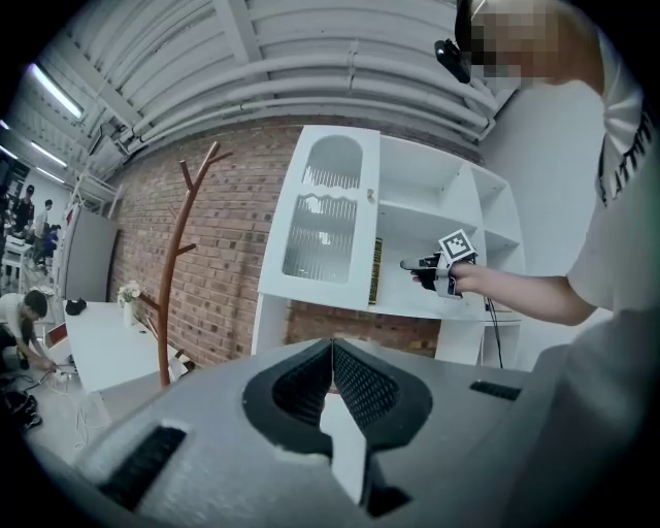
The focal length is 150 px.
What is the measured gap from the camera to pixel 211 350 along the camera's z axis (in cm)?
68.0

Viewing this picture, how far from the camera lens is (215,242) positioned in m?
0.776

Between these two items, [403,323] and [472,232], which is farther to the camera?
[403,323]

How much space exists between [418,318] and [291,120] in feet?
5.157

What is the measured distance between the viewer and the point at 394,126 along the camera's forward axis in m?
0.893

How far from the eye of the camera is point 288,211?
0.434 m

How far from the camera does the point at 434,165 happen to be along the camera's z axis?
1.803 ft

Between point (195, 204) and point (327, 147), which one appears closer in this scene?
point (327, 147)

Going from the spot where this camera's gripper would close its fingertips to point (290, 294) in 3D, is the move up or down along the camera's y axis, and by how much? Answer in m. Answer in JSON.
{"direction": "down", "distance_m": 0.027}

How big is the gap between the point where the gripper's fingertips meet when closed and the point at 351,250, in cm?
31.9

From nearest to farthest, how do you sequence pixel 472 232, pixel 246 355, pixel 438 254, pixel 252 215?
pixel 438 254 → pixel 472 232 → pixel 246 355 → pixel 252 215

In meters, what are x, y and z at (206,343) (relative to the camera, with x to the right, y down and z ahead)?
(-0.698, 0.454, 0.686)

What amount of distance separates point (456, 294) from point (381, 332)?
0.432 meters

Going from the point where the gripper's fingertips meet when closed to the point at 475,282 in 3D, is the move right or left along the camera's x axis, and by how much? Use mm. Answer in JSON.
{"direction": "right", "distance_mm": 344}

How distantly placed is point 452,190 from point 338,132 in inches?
22.17

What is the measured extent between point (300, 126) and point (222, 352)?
154.3 centimetres

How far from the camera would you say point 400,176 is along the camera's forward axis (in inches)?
26.69

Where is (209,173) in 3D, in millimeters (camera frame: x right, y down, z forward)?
(-869, -650, 866)

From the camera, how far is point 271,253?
416 mm

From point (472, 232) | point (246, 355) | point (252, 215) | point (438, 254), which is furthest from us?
point (252, 215)

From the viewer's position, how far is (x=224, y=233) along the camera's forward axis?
0.782 meters

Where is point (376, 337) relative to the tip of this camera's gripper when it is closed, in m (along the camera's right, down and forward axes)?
(0.209, 0.294, 0.565)

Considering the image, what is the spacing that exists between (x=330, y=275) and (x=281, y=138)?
42.56 inches

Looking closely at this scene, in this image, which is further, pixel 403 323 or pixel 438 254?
pixel 403 323

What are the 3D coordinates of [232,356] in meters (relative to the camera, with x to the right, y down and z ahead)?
(-0.516, 0.490, 0.672)

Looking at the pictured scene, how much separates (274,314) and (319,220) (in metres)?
0.354

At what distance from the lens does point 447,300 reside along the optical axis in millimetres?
554
